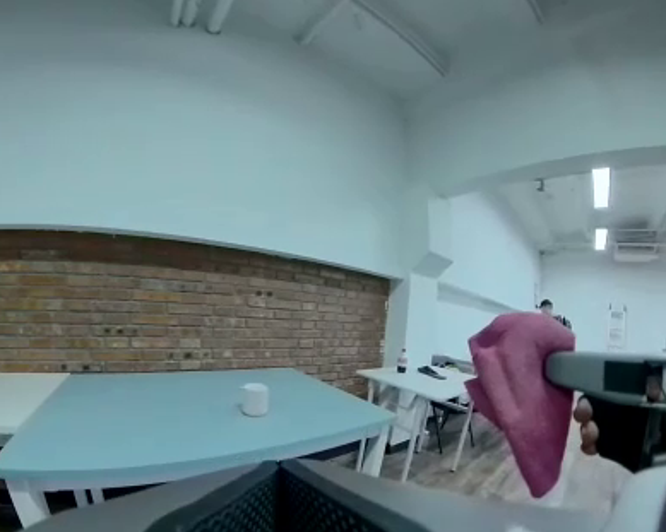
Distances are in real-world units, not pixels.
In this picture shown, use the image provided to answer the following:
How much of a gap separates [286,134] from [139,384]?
1.474 metres

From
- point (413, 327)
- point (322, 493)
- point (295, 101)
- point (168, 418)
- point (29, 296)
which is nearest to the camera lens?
point (322, 493)

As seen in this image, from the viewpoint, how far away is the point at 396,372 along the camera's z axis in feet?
5.169

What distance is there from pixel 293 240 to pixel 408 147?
4.616 feet

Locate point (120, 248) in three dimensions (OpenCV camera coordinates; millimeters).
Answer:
(-940, -129, 938)

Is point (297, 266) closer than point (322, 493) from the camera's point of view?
No

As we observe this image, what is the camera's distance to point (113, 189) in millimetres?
852

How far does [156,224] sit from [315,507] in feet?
3.891

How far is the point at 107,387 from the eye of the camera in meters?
0.655

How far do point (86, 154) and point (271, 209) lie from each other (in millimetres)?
899

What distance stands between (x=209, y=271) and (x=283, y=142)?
0.814 meters

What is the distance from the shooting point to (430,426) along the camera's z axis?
7.141 feet

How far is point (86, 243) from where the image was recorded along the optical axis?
0.840 metres

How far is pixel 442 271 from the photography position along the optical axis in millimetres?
2063

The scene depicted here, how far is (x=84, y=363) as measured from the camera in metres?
0.741

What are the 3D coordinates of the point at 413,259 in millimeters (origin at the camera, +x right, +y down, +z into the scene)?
(568, -58, 1888)

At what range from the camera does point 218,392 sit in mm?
840

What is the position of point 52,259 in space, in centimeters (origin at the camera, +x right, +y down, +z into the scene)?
(-118.5, -11.4, 72.8)

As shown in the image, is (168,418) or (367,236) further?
(367,236)

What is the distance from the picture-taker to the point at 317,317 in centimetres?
158.4

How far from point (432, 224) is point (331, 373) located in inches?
48.70

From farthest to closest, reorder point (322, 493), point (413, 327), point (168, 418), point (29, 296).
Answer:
point (413, 327)
point (29, 296)
point (168, 418)
point (322, 493)

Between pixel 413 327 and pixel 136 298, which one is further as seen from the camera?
pixel 413 327
